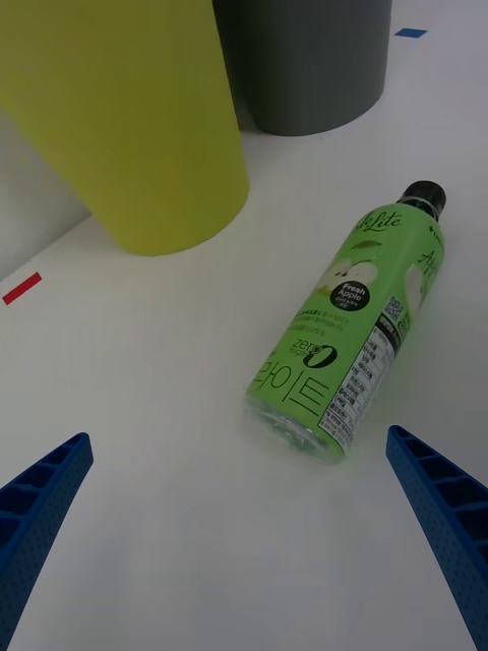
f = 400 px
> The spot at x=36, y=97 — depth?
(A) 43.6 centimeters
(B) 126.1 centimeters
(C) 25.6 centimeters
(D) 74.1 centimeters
C
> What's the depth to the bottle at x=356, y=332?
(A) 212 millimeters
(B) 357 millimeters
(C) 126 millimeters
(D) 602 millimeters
A
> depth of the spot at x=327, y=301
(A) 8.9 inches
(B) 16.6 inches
A
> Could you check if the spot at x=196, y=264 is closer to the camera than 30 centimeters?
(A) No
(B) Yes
A
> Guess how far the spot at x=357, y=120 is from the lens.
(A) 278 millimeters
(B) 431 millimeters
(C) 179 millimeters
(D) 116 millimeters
B
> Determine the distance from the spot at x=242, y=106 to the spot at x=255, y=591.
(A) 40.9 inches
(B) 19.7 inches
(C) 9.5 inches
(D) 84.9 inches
B
